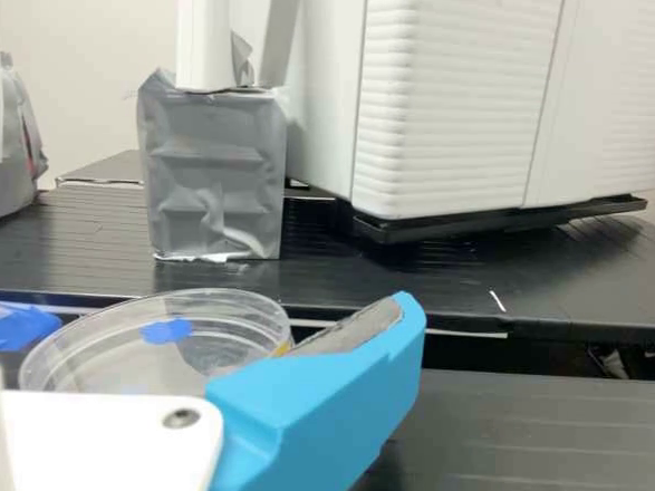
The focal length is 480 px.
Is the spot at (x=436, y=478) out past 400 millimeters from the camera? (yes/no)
No
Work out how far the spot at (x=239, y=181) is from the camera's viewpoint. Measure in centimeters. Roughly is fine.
Roughly 33 centimeters
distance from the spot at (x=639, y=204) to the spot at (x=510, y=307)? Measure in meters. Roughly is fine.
Roughly 0.29 meters
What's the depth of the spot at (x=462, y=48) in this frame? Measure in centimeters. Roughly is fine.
Roughly 29 centimeters
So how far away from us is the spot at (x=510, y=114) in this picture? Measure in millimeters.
Roughly 331 millimeters
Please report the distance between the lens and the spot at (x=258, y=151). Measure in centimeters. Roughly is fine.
Roughly 32 centimeters
